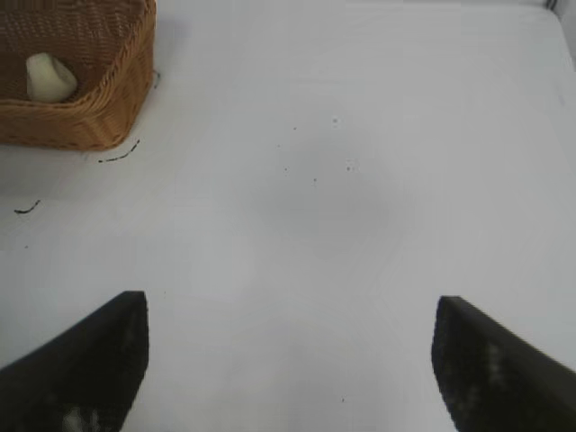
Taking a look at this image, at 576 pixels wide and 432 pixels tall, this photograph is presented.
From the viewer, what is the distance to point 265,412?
0.324 meters

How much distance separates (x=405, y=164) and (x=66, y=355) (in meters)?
0.424

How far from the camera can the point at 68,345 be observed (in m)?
0.089

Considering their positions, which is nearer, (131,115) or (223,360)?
(223,360)

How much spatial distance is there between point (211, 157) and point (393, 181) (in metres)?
0.190

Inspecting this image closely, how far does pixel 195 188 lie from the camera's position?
0.459 metres

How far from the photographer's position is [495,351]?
9.1cm

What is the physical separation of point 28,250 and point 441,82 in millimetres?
476

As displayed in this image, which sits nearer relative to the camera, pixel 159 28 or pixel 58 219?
pixel 58 219

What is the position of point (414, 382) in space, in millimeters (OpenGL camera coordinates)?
(89, -128, -336)

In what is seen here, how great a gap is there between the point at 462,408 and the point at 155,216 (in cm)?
37.4

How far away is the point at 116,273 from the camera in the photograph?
0.399 m

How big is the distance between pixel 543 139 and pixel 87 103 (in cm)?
45.5

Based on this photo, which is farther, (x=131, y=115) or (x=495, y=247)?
(x=131, y=115)

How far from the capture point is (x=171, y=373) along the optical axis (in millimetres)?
344

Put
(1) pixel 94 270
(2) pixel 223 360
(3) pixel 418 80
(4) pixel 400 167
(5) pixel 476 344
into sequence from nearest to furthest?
(5) pixel 476 344 < (2) pixel 223 360 < (1) pixel 94 270 < (4) pixel 400 167 < (3) pixel 418 80

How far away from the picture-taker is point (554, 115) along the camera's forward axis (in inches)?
20.29

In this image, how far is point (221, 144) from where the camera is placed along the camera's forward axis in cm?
49.6

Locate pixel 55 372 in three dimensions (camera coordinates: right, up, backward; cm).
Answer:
(-4.0, -2.8, -7.9)

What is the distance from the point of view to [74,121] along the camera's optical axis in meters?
0.436

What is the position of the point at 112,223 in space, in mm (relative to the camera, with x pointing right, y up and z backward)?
(-167, -17, -433)

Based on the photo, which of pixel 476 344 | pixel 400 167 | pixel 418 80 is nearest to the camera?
pixel 476 344

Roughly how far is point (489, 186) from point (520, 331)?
149 mm
